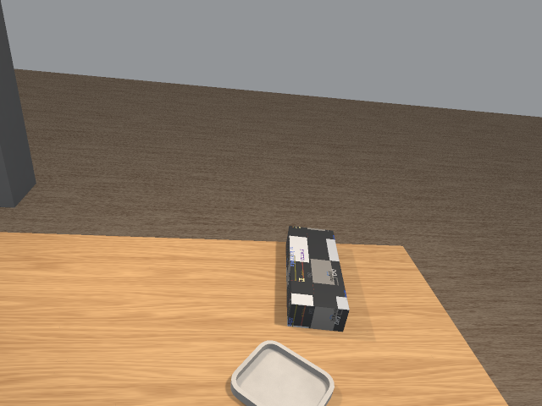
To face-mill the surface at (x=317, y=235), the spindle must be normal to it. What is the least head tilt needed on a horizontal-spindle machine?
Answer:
Around 90 deg
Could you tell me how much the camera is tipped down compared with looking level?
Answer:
Around 29 deg
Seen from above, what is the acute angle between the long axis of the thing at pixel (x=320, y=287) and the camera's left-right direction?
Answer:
Around 89 deg
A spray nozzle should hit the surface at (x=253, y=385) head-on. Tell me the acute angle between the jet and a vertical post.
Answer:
Around 0 deg
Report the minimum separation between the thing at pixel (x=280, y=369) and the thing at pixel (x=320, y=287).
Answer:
Around 49 millimetres
